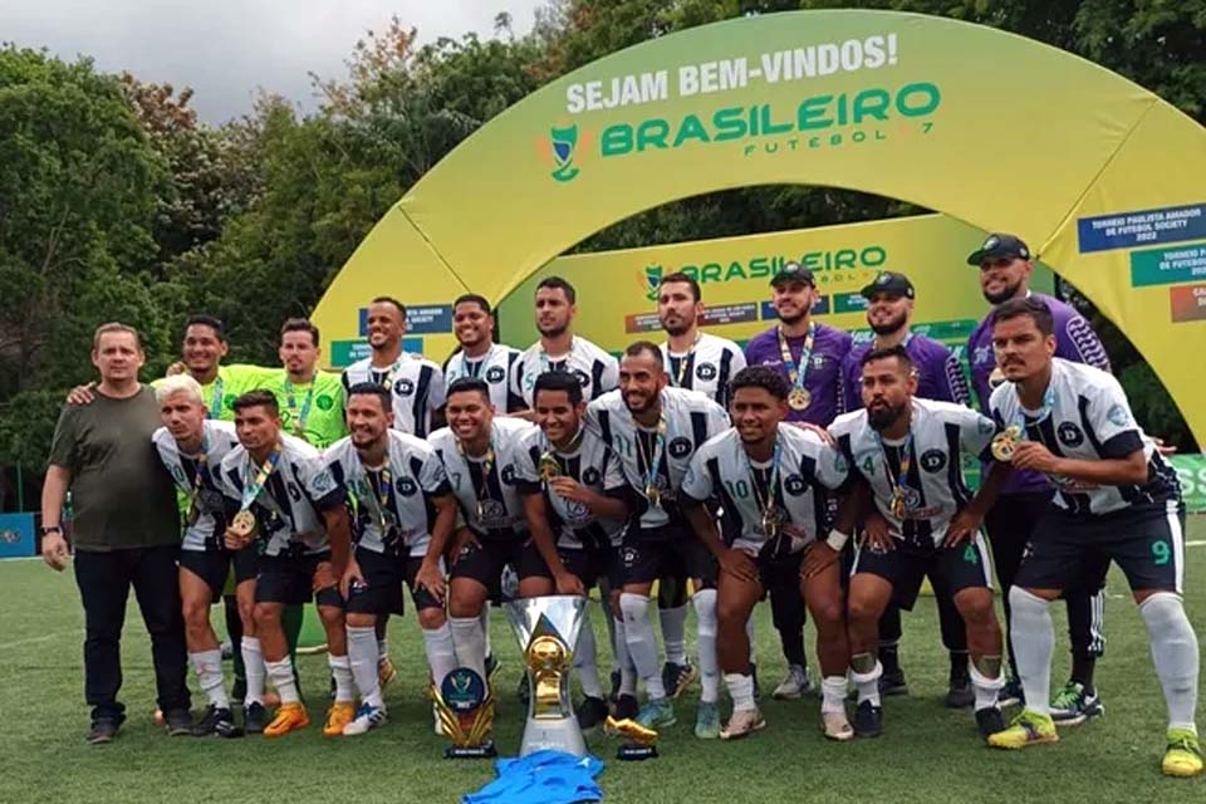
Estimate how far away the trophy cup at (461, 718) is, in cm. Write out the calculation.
Opposite edges: (462, 666), (467, 758)
True size ≈ 37.1 cm
Size in the image = √((467 - 462)² + (758 - 666)²) = 92 px
Focal length ≈ 1160 px
Distance from the camera = focal length × true size / size in the image = 1160 × 37.1 / 92 = 467.8 cm
